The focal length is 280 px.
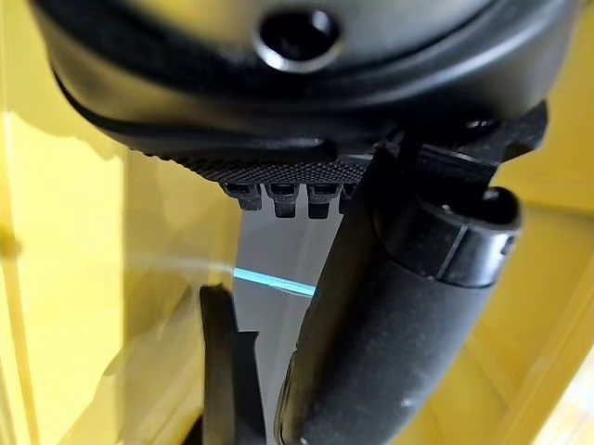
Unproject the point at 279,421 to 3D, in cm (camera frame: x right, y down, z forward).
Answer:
(-1.2, 7.3, 11.0)

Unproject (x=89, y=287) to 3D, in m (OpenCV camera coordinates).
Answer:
(-0.109, 0.026, 0.140)

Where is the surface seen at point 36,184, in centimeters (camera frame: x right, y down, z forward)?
(-10.4, -1.9, 10.6)

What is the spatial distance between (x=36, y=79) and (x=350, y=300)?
129 mm

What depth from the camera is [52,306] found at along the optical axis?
4.92 inches

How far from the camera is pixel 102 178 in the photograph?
0.13m

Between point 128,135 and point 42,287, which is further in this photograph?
point 42,287

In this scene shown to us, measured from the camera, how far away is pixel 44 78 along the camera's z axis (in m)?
0.10

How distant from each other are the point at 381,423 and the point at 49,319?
14.5cm

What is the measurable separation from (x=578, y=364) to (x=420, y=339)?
0.15 m

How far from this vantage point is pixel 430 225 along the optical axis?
54 millimetres

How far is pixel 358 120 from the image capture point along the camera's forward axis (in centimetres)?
5.3

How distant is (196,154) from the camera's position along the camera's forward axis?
7.0 cm

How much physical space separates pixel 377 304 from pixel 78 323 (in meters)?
0.15

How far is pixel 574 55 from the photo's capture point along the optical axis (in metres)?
0.16

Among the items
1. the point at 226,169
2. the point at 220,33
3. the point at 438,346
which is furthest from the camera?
the point at 226,169

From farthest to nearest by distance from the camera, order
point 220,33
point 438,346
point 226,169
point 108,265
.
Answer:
point 108,265 → point 226,169 → point 438,346 → point 220,33

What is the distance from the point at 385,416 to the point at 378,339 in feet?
0.09

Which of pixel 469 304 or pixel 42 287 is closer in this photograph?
pixel 469 304

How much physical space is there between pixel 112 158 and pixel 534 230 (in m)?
0.24

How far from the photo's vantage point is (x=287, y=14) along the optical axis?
0.135 feet

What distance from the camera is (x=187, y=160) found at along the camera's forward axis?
0.255 ft

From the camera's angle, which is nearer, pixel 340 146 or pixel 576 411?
pixel 340 146
